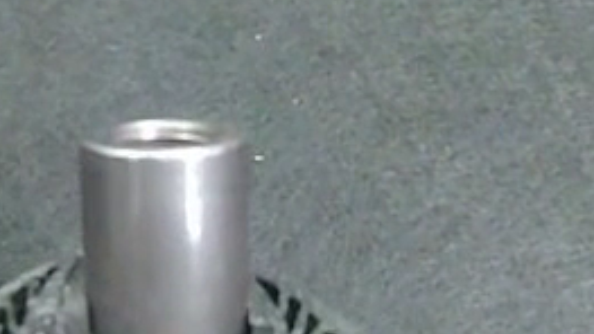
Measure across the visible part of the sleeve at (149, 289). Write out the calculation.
True size ≈ 1.9 cm
Edge pixels: (86, 291), (247, 288)
Size in the image = sqrt((247 - 86)^2 + (291 - 288)^2) = 161 px
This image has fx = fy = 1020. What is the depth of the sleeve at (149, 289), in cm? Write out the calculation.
Distance = focal length * true size / size in the image = 1020 * 1.9 / 161 = 12.0 cm
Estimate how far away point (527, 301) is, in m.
0.180
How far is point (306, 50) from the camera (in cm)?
18.9
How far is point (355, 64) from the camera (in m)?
0.189
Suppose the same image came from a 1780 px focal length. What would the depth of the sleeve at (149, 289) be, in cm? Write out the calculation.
Distance = focal length * true size / size in the image = 1780 * 1.9 / 161 = 21.0 cm
